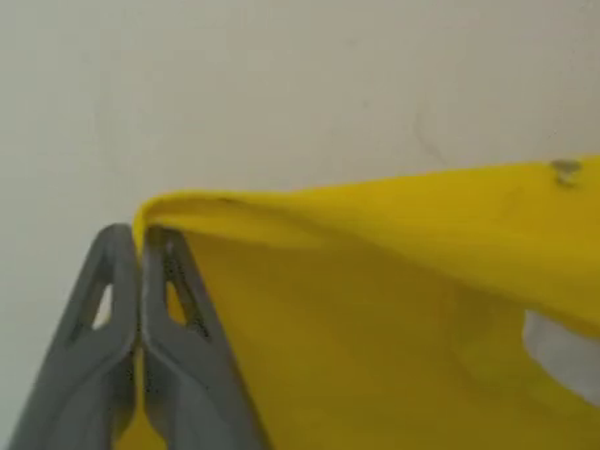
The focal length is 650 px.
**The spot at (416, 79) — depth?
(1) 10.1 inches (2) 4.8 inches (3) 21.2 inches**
1

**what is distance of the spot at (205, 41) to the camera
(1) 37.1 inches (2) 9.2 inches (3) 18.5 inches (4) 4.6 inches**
2

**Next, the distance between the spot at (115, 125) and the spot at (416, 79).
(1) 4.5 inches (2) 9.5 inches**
1

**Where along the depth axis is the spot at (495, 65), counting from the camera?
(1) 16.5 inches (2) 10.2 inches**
2

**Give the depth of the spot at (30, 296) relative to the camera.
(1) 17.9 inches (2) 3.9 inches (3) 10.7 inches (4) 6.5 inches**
3

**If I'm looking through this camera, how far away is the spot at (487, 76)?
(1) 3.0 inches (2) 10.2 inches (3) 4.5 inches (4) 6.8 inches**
2

